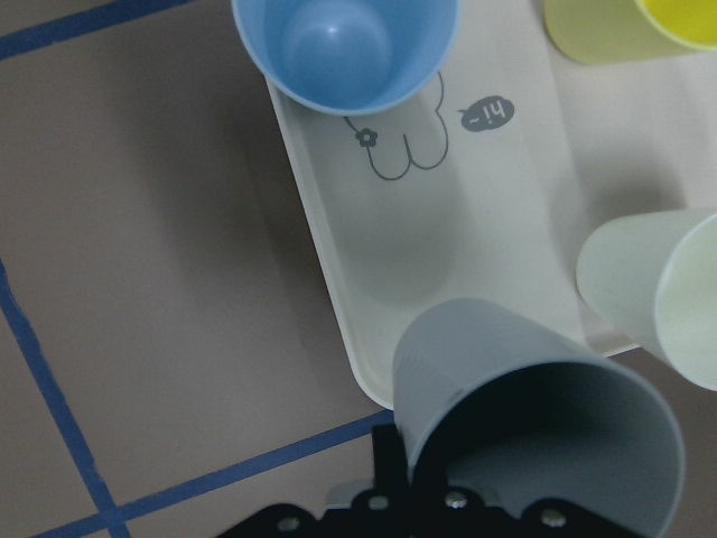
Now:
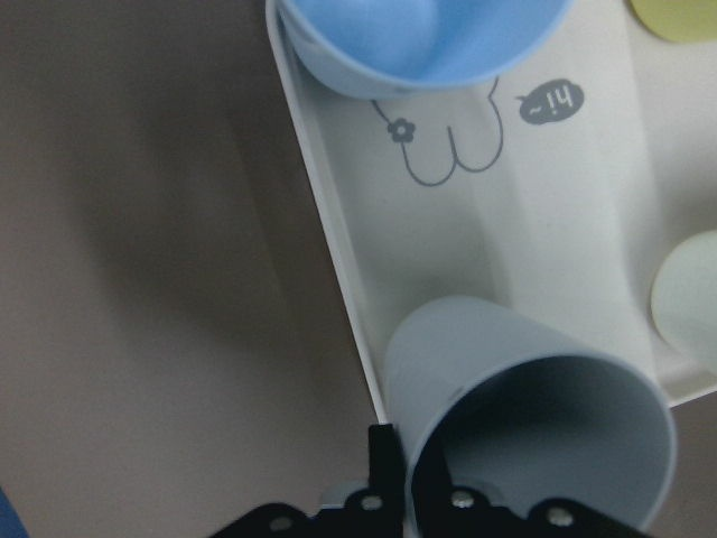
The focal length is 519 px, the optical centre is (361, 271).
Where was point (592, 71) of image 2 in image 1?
[520, 88]
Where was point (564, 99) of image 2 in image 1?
[497, 111]
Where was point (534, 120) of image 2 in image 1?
[474, 128]
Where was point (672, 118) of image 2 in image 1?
[590, 124]
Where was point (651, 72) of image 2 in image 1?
[570, 88]
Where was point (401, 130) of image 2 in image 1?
[367, 137]
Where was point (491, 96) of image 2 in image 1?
[437, 110]
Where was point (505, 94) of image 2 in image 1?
[449, 108]
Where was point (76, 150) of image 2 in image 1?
[123, 156]
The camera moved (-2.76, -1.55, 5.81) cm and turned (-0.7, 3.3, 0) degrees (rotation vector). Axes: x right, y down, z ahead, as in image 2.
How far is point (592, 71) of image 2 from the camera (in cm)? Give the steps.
Match in image 1: (520, 88)
Lens distortion: small
Corrected for the turn = (520, 88) rotated by (0.7, -3.3, 0) degrees = (488, 84)
Shift in x = 488 - 592 = -104 px
Pixels from centre = 488 - 361 = 127 px
Depth = (focal length * move right - pixels from centre * move ahead) / shift = (519 * (-2.76) - 127 * 5.81) / (-104) = (-1432.44 - 737.87) / (-104) = -2170.31 / (-104) = 20.9 cm
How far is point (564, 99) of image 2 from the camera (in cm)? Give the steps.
Match in image 1: (497, 111)
Lens distortion: small
Corrected for the turn = (497, 111) rotated by (0.7, -3.3, 0) degrees = (466, 106)
Shift in x = 466 - 564 = -98 px
Pixels from centre = 466 - 361 = 105 px
Depth = (focal length * move right - pixels from centre * move ahead) / shift = (519 * (-2.76) - 105 * 5.81) / (-98) = (-1432.44 - 610.05) / (-98) = -2042.49 / (-98) = 20.8 cm
